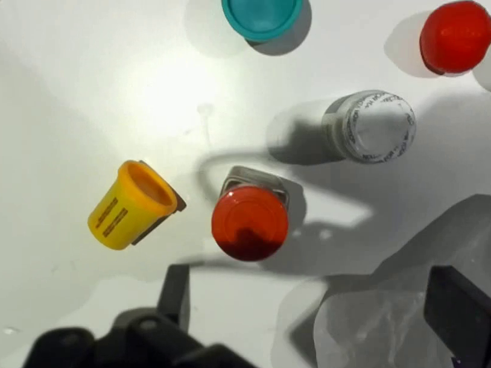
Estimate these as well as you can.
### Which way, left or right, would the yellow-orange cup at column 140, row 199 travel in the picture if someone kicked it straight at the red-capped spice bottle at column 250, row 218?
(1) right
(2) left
(1) right

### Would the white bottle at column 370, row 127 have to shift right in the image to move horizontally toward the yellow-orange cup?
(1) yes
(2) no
(2) no

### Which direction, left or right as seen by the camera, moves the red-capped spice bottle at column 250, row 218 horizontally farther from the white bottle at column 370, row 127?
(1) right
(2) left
(2) left

